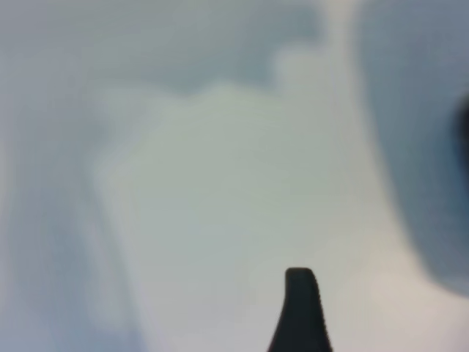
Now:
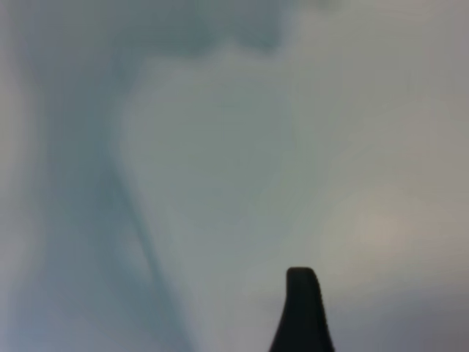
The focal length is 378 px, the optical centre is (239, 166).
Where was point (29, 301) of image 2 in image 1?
out of view
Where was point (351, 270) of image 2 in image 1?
out of view
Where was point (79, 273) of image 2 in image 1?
out of view
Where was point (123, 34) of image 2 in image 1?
out of view
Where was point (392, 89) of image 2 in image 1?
[222, 308]
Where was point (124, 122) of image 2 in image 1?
out of view
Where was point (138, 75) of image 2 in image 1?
out of view
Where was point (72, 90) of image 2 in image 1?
out of view
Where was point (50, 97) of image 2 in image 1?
out of view
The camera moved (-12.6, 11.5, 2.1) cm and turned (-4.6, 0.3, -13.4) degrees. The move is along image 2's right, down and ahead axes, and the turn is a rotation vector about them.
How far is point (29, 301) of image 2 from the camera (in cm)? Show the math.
Match in image 1: out of view, so can't triangulate
Estimated depth ≈ 28.6 cm
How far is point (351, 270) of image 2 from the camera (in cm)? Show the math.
Match in image 1: out of view, so can't triangulate
Estimated depth ≈ 27.3 cm
